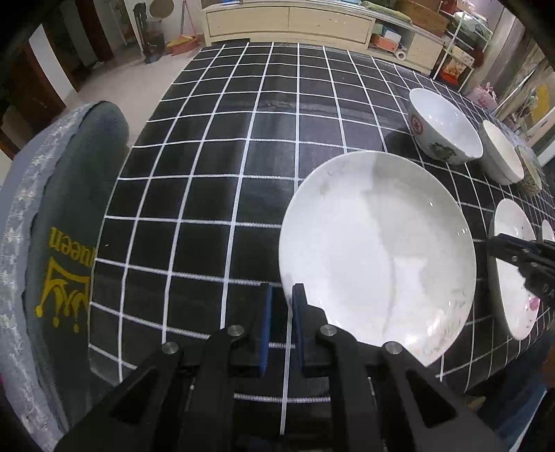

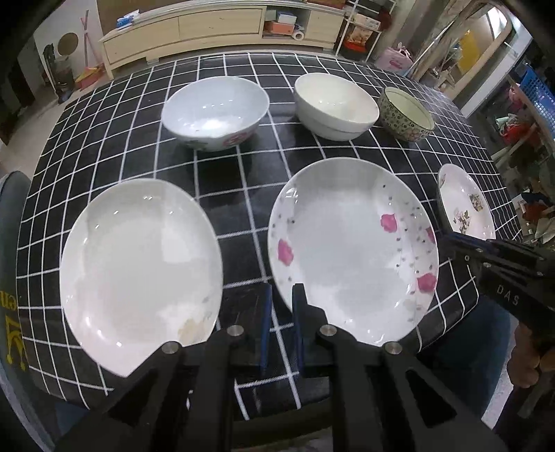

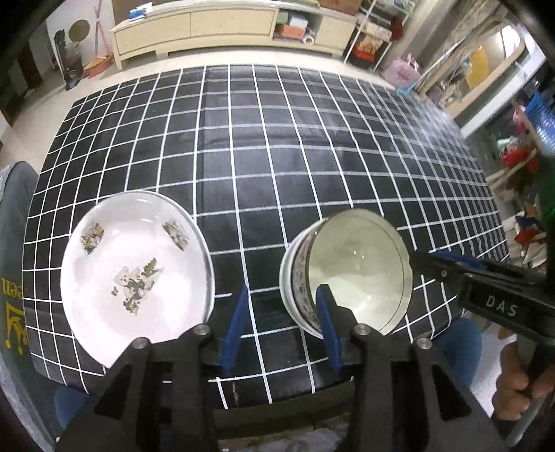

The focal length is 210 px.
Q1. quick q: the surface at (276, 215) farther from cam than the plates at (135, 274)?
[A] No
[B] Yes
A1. [B] Yes

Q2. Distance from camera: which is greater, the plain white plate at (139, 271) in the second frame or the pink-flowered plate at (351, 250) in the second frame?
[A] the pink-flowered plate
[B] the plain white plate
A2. [A] the pink-flowered plate

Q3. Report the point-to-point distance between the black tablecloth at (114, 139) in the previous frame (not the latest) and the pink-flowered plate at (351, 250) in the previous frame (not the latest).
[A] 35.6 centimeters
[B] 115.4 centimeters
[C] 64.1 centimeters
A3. [A] 35.6 centimeters

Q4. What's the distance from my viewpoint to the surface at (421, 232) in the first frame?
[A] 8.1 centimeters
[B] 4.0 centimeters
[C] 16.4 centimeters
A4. [C] 16.4 centimeters

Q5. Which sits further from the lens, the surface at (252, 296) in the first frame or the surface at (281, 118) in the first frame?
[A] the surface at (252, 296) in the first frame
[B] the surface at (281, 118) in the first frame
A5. [B] the surface at (281, 118) in the first frame

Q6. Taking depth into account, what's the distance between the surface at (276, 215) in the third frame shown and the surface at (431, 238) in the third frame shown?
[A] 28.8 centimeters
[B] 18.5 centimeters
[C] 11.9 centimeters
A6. [A] 28.8 centimeters

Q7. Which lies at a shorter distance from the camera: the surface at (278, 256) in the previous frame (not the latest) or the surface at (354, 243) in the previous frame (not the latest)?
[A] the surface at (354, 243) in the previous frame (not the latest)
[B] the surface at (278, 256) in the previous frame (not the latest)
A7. [B] the surface at (278, 256) in the previous frame (not the latest)

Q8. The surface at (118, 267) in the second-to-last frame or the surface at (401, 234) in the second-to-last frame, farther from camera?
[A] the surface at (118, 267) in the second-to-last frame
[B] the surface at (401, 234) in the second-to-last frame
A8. [B] the surface at (401, 234) in the second-to-last frame

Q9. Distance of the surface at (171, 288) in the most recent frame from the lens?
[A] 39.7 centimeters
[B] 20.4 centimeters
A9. [B] 20.4 centimeters

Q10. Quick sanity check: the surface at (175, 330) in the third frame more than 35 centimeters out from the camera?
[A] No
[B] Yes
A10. [A] No

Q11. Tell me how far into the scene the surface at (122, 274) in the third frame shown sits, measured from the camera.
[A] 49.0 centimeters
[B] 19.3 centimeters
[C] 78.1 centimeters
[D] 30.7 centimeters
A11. [B] 19.3 centimeters

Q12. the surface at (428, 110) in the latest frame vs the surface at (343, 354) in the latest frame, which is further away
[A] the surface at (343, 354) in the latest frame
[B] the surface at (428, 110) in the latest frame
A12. [B] the surface at (428, 110) in the latest frame

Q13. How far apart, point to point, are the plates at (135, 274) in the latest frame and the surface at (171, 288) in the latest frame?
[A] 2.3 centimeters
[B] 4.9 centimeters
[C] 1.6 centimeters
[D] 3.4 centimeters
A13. [B] 4.9 centimeters

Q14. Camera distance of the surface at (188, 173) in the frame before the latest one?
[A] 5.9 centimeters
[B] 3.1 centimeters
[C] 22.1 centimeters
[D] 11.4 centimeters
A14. [C] 22.1 centimeters

